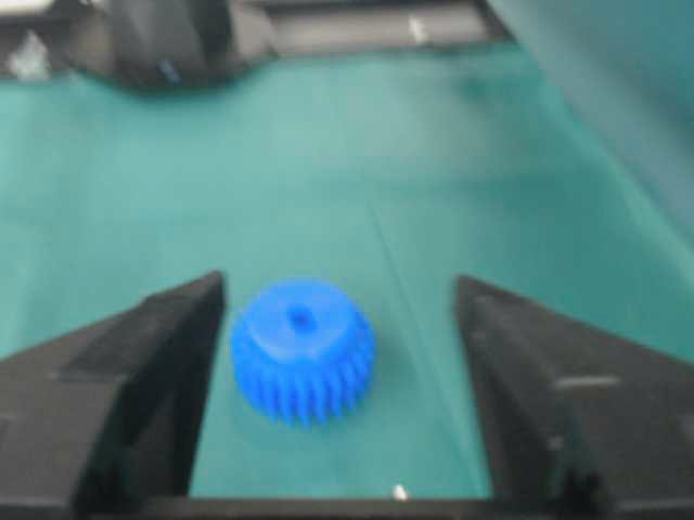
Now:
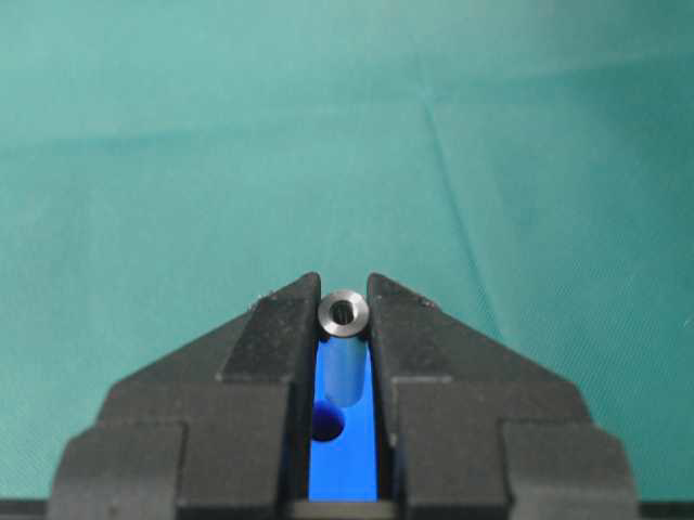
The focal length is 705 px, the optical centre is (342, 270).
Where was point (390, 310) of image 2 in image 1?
on the gripper
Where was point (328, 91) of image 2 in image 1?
[307, 191]
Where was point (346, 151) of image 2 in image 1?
[319, 221]
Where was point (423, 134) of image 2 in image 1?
[367, 212]
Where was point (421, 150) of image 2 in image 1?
[365, 220]
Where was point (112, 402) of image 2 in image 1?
on the gripper
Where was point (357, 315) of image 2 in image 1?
moved
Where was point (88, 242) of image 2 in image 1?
[158, 267]
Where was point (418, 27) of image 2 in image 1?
[364, 158]
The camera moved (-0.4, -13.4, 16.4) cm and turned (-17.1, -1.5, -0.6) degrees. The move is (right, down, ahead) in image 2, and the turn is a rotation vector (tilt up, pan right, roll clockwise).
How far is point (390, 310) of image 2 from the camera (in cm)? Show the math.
In image 1: it moves with the camera, so can't triangulate
Estimated depth: about 12.6 cm
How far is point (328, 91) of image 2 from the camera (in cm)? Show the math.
In image 1: (307, 191)
Lens distortion: small
With the camera's turn undone = (307, 191) rotated by (17.1, 1.5, 0.6) degrees = (326, -37)
Disparity in y = -37 - 91 = -128 px
Pixels from centre = -37 - 270 = -307 px
Depth = (focal length * move down - pixels from centre * move ahead) / disparity = (705 * (-13.4) - (-307) * 16.4) / (-128) = (-9447 - (-5034.8)) / (-128) = -4412.2 / (-128) = 34.5 cm
